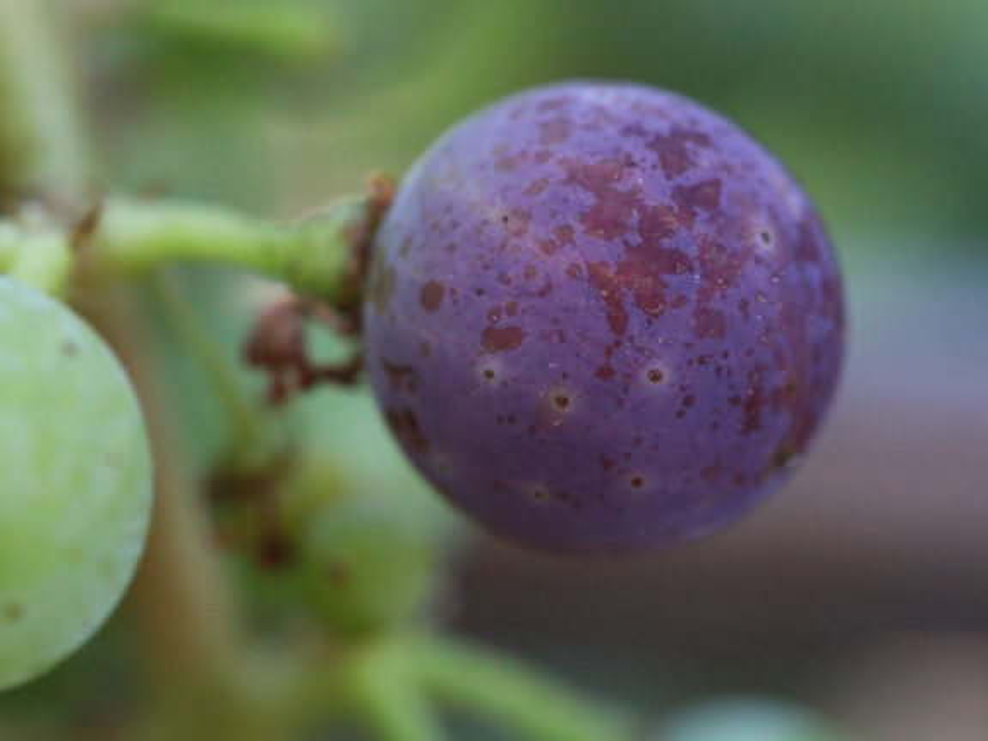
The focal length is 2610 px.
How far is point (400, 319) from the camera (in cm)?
7.5
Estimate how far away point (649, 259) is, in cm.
7.3
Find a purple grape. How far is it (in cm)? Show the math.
Location: (601, 319)
Edge pixels: (385, 220), (820, 415)
Apparent span = sqrt((820 - 385)^2 + (415 - 220)^2) = 477 px
True span: about 1.4 cm
Depth = focal length * true span / apparent span = 2610 * 1.4 / 477 = 7.7 cm
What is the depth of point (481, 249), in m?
0.07
